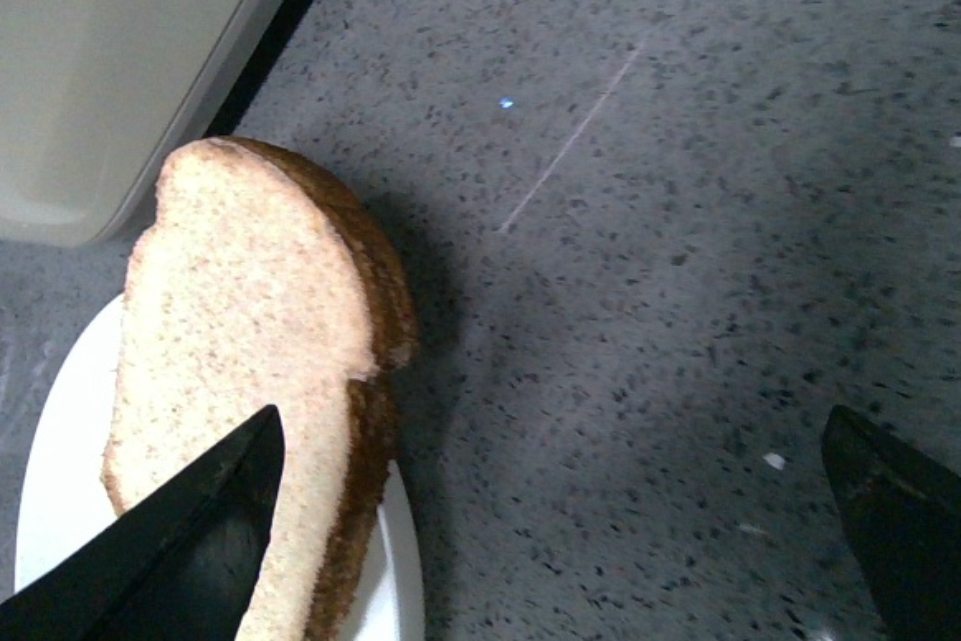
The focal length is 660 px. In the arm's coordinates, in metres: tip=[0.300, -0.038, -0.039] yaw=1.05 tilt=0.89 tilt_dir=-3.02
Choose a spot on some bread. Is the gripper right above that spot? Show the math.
Bread: pixel (266, 296)
Going straight down, the gripper lands at: (652, 411)
Offset right in the picture ≈ -0.076 m
Offset up in the picture ≈ 0.023 m
Picture right, in the arm's axes = (cos(yaw), sin(yaw)) = (cos(1.05), sin(1.05)) = (0.498, 0.867)
Picture up, in the arm's axes = (-sin(yaw), cos(yaw)) = (-0.867, 0.498)
Move = offset right * picture right + offset up * picture up = -0.076 * (0.498, 0.867) + 0.023 * (-0.867, 0.498) = (-0.058, -0.054) m
New position = tip + move = (0.300, -0.038) + (-0.058, -0.054) = (0.242, -0.092) m
Length of the move = sqrt((-0.058)^2 + (-0.054)^2) = 0.079 m
Lined up (within 0.02 m)? 0.079 >= 0.02, so no
